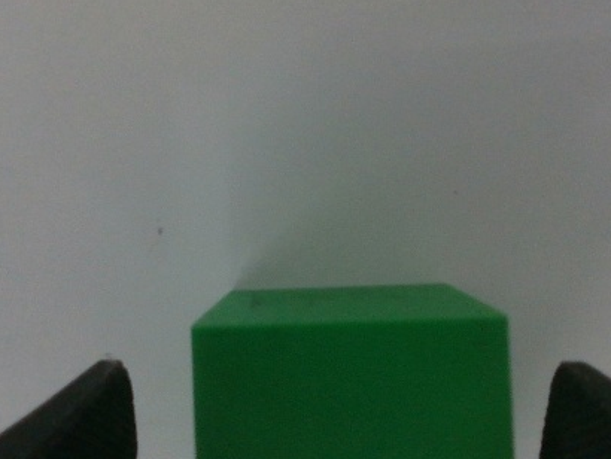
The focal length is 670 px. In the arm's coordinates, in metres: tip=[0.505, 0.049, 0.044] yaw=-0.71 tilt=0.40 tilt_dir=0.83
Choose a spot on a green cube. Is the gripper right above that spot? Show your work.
Green cube: at (350, 395)
Spot straight below the gripper: (332, 423)
Gap right in the image ≈ 0.001 m
Gap up in the image ≈ 0.008 m
Image right, in the arm's axes = (cos(yaw), sin(yaw)) = (cos(-0.71), sin(-0.71)) = (0.758, -0.652)
Image up, in the arm's axes = (-sin(yaw), cos(yaw)) = (0.652, 0.758)
Move = gap right · image right + gap up · image up = 0.001 · (0.758, -0.652) + 0.008 · (0.652, 0.758) = (0.006, 0.005) m
Goal = tip + move = (0.505, 0.049) + (0.006, 0.005) = (0.511, 0.054) m
Distance to move = √(0.006² + 0.005²) = 0.008 m
Lined up (within 0.02 m)? 0.008 < 0.02, so yes
